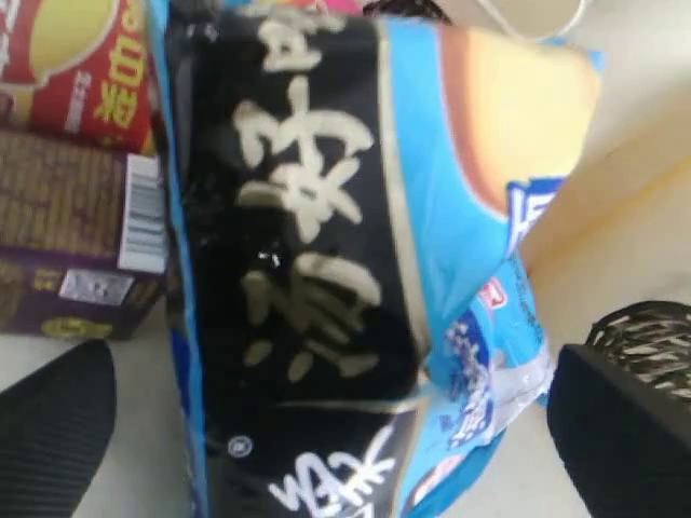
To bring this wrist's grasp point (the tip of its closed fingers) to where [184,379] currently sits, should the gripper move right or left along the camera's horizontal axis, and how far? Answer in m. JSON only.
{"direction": "left", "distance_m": 0.032}

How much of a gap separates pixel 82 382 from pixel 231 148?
0.054 metres

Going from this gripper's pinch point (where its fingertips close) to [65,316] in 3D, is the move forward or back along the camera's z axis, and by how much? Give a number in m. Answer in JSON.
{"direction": "forward", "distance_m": 0.022}

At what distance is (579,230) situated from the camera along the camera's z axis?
0.806 feet

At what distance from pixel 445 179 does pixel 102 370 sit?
0.263ft

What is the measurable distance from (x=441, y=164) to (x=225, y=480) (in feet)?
0.250

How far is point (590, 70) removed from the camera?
12.3cm

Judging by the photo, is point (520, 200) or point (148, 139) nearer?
point (520, 200)

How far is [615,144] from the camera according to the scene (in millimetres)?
208

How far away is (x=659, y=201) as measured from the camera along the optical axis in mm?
208

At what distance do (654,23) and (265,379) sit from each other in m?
0.155

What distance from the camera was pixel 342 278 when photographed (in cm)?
9.9

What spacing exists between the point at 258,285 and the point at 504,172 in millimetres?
54

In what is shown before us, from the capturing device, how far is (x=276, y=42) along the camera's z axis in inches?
3.74

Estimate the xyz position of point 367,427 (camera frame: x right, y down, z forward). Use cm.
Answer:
(0.5, 3.8, 10.5)

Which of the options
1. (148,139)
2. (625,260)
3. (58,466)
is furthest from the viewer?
(625,260)

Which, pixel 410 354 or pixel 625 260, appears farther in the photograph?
pixel 625 260

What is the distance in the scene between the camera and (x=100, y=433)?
111 millimetres

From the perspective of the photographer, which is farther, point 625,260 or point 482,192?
point 625,260

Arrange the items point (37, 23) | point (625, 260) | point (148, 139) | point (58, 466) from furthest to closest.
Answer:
point (625, 260), point (148, 139), point (37, 23), point (58, 466)

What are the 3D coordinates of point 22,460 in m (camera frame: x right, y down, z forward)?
(-0.051, 0.036, 0.086)

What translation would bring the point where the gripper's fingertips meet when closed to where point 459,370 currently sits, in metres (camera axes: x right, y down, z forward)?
(0.027, -0.001, 0.004)

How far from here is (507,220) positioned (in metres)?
0.109

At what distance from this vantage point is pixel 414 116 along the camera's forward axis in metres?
0.101

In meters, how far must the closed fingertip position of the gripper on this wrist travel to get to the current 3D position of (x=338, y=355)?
0.021

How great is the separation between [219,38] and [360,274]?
0.049m

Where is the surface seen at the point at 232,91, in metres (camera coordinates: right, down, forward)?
(-0.020, -0.026, 0.095)
